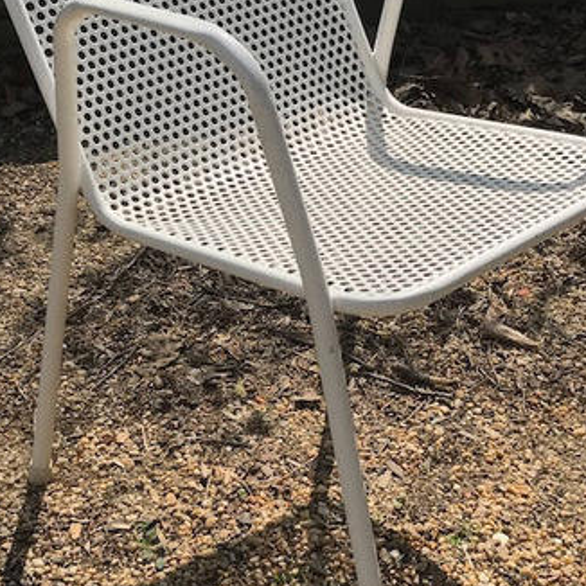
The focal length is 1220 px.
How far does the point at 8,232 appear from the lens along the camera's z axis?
108 inches

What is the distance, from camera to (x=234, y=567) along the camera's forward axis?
1.91 metres

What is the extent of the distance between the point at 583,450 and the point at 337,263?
802mm

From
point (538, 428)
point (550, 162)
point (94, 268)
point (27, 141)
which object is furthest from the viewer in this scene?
point (27, 141)

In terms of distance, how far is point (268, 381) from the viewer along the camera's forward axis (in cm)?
231

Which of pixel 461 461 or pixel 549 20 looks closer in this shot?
pixel 461 461

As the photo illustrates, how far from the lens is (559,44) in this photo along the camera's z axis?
3424 millimetres

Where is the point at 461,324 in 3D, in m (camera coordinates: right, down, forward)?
(0.34, 0.06, 2.46)

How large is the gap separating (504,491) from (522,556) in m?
0.15

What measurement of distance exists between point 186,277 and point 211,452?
1.79 ft

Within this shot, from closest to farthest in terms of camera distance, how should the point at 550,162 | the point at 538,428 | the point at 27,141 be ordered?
the point at 550,162 < the point at 538,428 < the point at 27,141

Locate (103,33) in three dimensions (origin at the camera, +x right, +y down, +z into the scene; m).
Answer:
(-0.29, -0.39, 1.86)

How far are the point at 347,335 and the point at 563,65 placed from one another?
132cm

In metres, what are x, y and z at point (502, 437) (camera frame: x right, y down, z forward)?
(0.38, 0.26, 2.18)

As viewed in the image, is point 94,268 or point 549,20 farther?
point 549,20

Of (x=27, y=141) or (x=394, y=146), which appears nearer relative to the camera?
(x=394, y=146)

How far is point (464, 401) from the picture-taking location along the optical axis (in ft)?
7.42

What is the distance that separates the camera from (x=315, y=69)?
210 centimetres

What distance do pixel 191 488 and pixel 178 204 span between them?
0.53 m

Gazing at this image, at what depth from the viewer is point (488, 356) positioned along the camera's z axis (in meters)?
2.37

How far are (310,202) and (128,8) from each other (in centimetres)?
48

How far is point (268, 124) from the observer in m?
1.31

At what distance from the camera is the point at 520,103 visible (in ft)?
10.5
